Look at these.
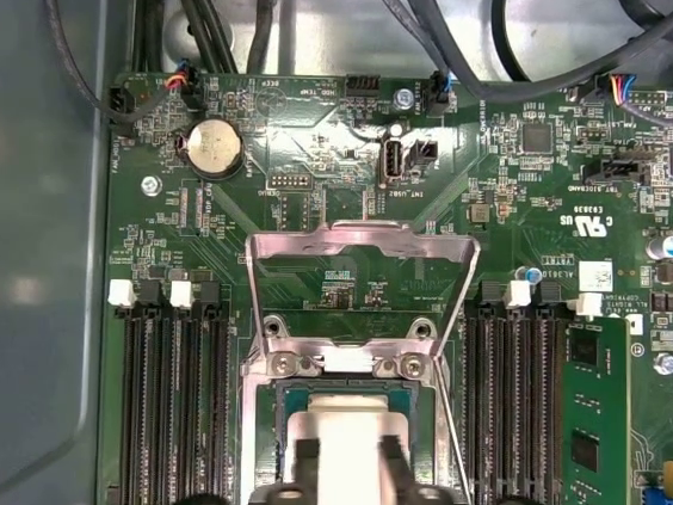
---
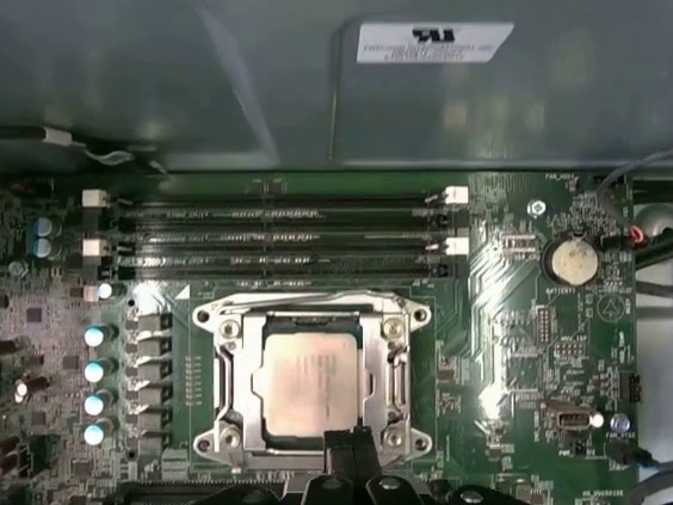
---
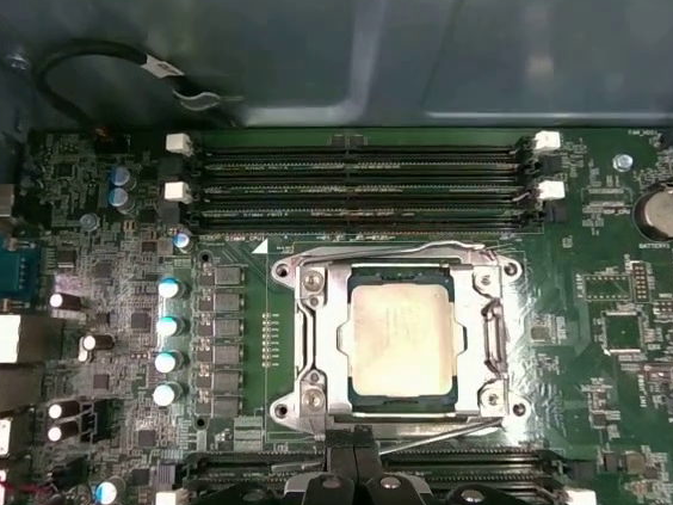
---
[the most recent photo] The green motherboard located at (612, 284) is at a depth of 19.8 cm.
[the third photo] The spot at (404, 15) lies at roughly 14.0 cm from the camera.
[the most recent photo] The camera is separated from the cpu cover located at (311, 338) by 18.5 cm.
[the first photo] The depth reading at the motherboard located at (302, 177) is 17.9 cm.
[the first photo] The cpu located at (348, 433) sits 15.5 cm from the camera.
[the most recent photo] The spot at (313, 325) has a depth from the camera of 18.6 cm.
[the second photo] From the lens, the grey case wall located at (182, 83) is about 12.3 cm away.
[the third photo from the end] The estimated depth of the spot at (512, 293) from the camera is 16.0 cm.
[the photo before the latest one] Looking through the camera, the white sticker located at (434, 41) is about 10.0 cm away.
